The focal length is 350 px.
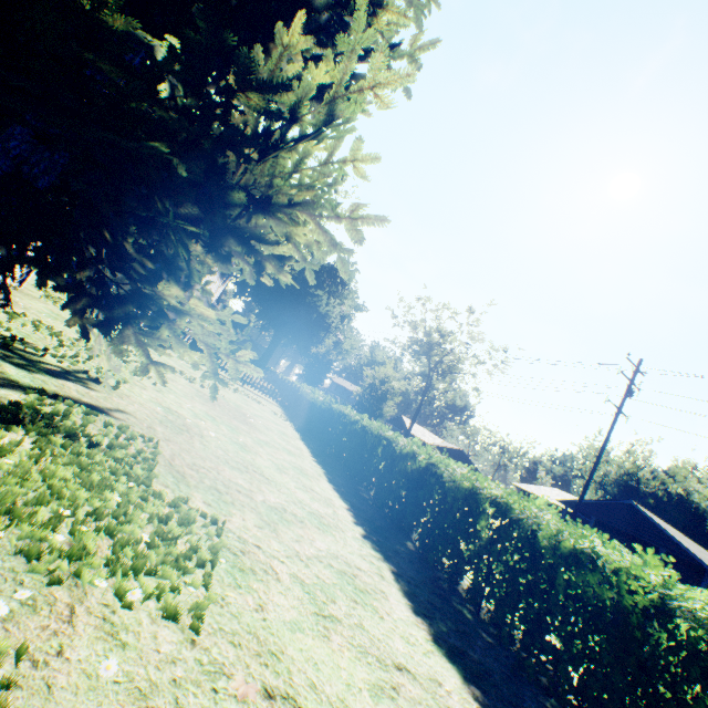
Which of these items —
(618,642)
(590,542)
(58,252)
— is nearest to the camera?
(618,642)

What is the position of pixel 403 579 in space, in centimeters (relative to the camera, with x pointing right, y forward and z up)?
(67, 484, -308)

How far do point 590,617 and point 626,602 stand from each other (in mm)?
595

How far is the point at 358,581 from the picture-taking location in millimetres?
3982

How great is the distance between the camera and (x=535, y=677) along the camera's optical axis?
3646 mm

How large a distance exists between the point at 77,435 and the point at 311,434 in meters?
13.0

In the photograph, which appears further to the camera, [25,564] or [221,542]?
[221,542]

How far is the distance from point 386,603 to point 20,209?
6077 mm

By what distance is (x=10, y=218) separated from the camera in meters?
3.69

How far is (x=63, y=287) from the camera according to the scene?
445 centimetres

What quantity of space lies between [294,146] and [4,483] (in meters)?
3.41

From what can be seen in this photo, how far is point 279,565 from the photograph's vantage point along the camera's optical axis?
3.33 m

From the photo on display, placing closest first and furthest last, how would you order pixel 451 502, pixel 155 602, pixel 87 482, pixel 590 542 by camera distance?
pixel 155 602 < pixel 87 482 < pixel 590 542 < pixel 451 502

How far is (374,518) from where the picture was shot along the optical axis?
288 inches

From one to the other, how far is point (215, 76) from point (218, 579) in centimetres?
611

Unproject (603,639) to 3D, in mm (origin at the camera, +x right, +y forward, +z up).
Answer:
(2330, 3307, -2671)

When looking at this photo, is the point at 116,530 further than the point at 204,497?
No

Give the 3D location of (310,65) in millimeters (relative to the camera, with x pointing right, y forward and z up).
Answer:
(-419, 3395, 2763)

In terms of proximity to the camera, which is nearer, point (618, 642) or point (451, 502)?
point (618, 642)

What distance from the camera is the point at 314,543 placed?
430cm

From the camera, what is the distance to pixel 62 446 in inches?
125

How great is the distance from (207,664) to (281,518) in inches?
103

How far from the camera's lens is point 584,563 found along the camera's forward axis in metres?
3.86
